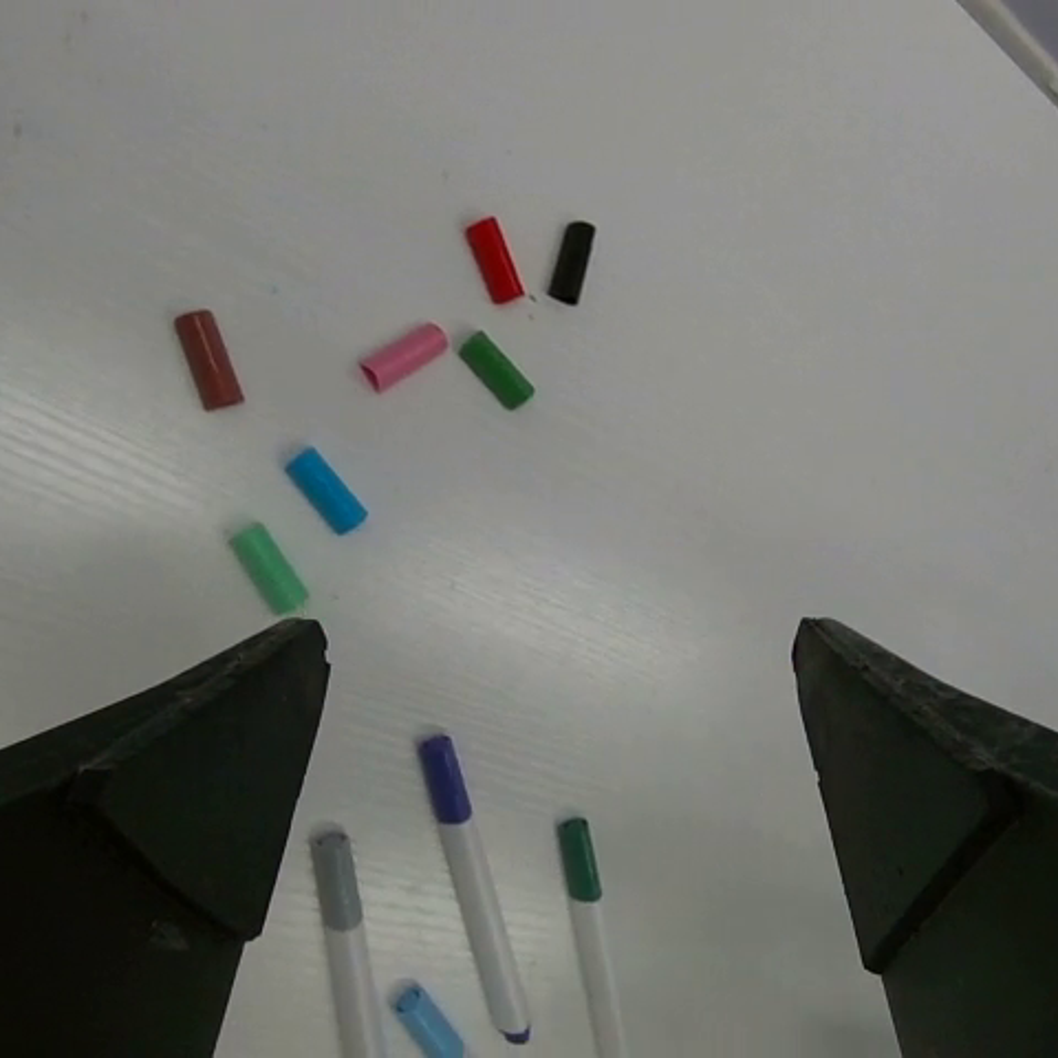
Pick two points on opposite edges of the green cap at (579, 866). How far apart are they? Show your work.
Actual span ≈ 3.3 cm
Edges: (570, 819), (587, 901)
Span in pixels = √((587 - 570)² + (901 - 819)²) = 84 px
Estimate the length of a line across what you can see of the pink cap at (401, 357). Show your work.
Actual span ≈ 3.2 cm
Edges: (366, 378), (444, 332)
Span in pixels = √((444 - 366)² + (378 - 332)²) = 91 px
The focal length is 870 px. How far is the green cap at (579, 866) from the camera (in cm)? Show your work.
Distance = focal length × actual span / span in pixels = 870 × 3.3 / 84 = 34.2 cm
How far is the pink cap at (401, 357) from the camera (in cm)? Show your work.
Distance = focal length × actual span / span in pixels = 870 × 3.2 / 91 = 30.6 cm
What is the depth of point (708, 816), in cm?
37.2
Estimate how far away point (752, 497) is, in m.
0.382
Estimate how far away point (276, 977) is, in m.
0.287
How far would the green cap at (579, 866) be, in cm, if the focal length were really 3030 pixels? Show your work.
Distance = focal length × actual span / span in pixels = 3030 × 3.3 / 84 = 119.0 cm
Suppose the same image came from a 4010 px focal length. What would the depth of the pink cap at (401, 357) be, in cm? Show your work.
Distance = focal length × actual span / span in pixels = 4010 × 3.2 / 91 = 141.0 cm
